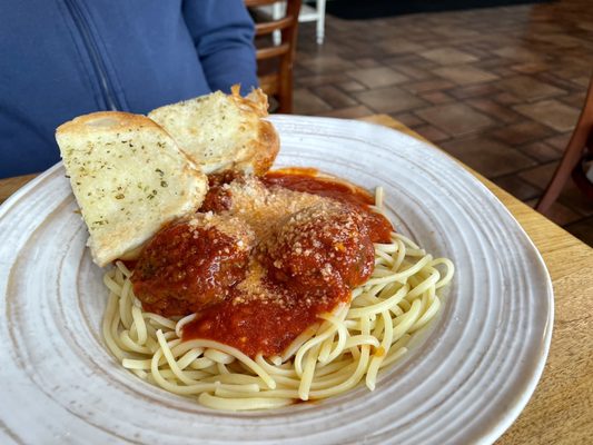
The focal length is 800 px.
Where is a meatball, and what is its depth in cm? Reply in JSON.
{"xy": [191, 265], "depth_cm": 37.4}
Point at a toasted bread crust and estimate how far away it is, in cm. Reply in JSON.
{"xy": [127, 180], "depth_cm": 41.8}
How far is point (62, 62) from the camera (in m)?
0.502
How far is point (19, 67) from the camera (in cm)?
49.6
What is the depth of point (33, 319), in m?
0.360
